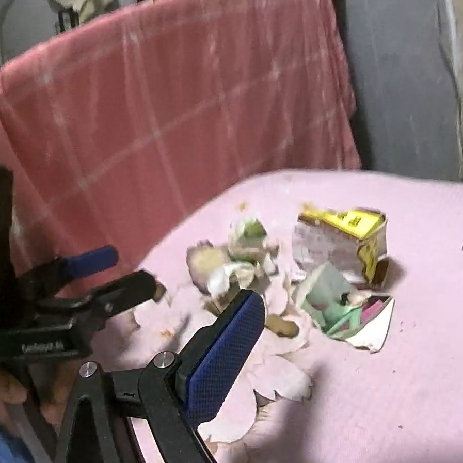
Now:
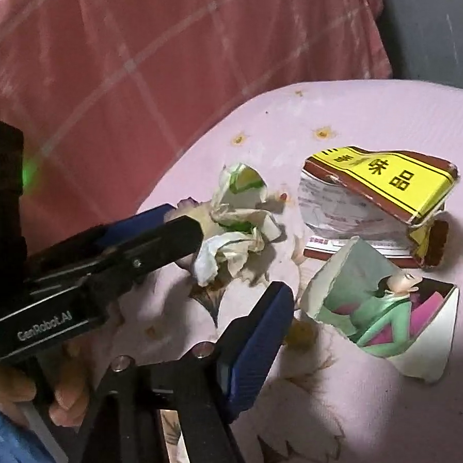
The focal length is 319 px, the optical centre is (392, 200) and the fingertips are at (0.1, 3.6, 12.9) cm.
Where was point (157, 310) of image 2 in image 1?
[172, 318]
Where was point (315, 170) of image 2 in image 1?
[304, 219]
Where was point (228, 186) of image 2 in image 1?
[243, 232]
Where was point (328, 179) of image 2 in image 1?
[312, 224]
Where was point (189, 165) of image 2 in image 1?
[198, 223]
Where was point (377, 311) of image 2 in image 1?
[340, 314]
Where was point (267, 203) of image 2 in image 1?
[266, 249]
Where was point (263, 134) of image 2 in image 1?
[261, 204]
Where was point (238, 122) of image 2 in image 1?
[240, 195]
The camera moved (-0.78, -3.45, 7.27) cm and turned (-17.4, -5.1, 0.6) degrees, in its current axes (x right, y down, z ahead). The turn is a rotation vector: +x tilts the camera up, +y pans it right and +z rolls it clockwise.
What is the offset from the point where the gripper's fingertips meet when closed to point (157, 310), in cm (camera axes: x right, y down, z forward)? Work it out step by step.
In image 1: (172, 318)
Lens distortion: large, but it mostly cancels out here
With the camera's turn undone = (172, 318) rotated by (17.4, 5.1, -0.6) degrees = (224, 215)
Shift in y = 215 - 310 = -95 px
Pixels from centre = 215 - 200 = 15 px
Depth = (focal length * move down - pixels from centre * move ahead) / shift = (319 * (-3.45) - 15 * 7.27) / (-95) = (-1100.55 - 109.05) / (-95) = -1209.6 / (-95) = 12.7 cm
Right of the camera ~ -12.4 cm
Down from the camera ~ 5.8 cm
Offset = (right, down, depth) - fingertips = (-12.4, 5.8, 12.7) - (0.1, 3.6, 12.9) = (-12.5, 2.2, -0.2) cm
Is that point where the fingertips would close? no
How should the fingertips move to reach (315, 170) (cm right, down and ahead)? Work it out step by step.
In image 1: (304, 219)
Lens distortion: small
With the camera's turn undone = (304, 219) rotated by (17.4, 5.1, -0.6) degrees = (332, 122)
Shift in y = 122 - 170 = -48 px
Pixels from centre = 122 - 200 = -78 px
Depth = (focal length * move down - pixels from centre * move ahead) / shift = (319 * (-3.45) - (-78) * 7.27) / (-48) = (-1100.55 - (-567.06)) / (-48) = -533.49 / (-48) = 11.1 cm
Right of the camera = (x - centre x) * depth / focal length = (315 - 392) * 11.1 / 319 = -2.7 cm
Down from the camera = (y - centre y) * depth / focal length = (170 - 200) * 11.1 / 319 = -1.0 cm
Offset = (right, down, depth) - fingertips = (-2.7, -1.0, 11.1) - (0.1, 3.6, 12.9) = (-2.8, -4.6, -1.8) cm
Is that point where the fingertips would close? no
